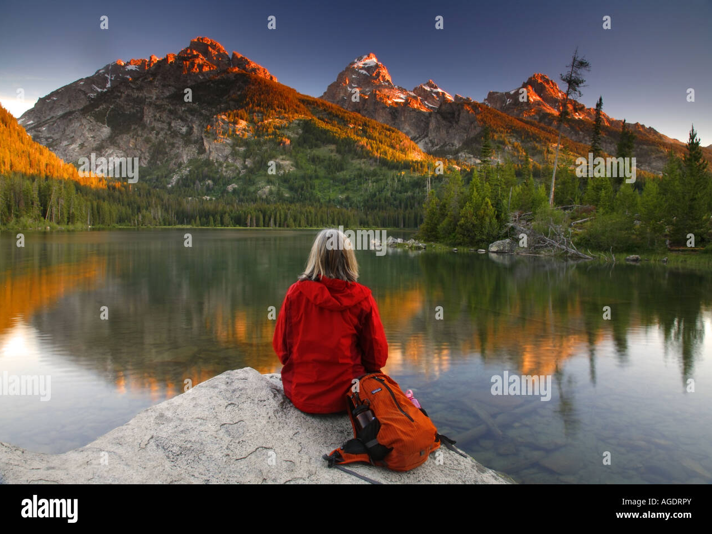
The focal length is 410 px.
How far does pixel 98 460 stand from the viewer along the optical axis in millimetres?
4064

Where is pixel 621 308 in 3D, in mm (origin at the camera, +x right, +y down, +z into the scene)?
(12001, 1885, 18398)

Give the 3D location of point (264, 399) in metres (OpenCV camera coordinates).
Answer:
(-1.17, 1.69, 5.20)

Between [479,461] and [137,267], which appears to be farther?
[137,267]

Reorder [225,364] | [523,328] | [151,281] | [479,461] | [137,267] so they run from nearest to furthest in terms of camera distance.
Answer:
[479,461]
[225,364]
[523,328]
[151,281]
[137,267]

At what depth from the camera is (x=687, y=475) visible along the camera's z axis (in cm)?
588

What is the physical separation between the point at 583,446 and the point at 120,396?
29.5 feet

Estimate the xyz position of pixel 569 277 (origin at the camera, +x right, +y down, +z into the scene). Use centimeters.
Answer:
(1513, 77, 2877)

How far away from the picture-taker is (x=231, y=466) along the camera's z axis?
418 cm

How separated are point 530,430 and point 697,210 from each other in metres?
42.4

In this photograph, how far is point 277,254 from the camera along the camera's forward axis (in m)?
46.6

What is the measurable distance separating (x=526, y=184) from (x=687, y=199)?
31452 mm

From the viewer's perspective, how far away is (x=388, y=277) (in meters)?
29.5

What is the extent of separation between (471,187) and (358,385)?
5754cm

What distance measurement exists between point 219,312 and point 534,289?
17671 millimetres

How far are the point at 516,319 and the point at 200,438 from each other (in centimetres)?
1453

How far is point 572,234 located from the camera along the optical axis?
154 feet

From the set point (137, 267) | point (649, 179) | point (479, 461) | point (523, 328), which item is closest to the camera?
point (479, 461)

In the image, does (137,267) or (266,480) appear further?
(137,267)

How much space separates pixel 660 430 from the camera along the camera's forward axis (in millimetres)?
7270

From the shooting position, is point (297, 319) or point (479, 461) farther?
point (479, 461)

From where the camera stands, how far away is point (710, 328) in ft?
49.1

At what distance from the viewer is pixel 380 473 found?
406 centimetres
